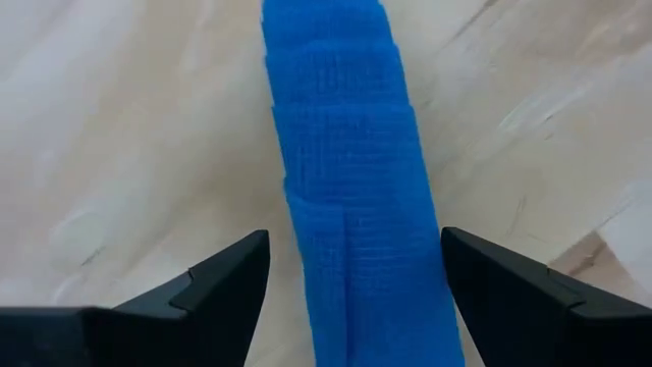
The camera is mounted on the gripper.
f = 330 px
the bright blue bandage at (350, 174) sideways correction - Left 0.3 cm.
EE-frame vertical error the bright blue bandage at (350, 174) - Up 2.5 cm.
